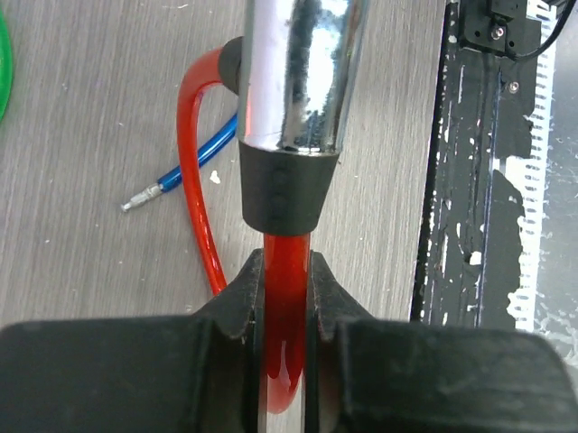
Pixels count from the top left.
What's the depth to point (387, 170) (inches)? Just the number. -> 12.8
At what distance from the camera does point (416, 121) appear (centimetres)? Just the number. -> 33.4
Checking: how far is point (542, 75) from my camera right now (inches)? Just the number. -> 14.4
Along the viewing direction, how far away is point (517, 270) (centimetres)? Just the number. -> 34.9
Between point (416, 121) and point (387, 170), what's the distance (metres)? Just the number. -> 0.057
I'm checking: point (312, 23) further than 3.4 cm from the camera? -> yes
